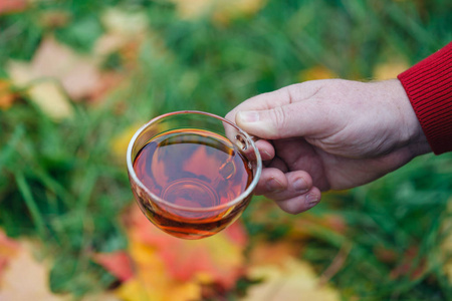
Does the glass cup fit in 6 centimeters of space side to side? no
